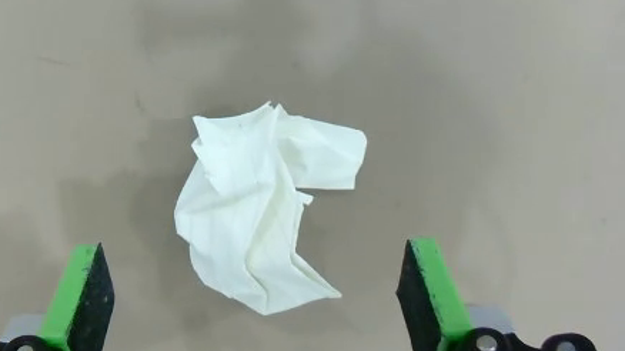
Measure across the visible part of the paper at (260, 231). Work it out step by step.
Actual size ≈ 6.8 cm
Opposite edges: (248, 305), (282, 107)
Size in the image = √((282 - 248)² + (305 - 107)²) = 201 px
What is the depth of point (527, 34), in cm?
17.6
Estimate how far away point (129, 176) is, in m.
0.19
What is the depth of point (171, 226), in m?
0.19
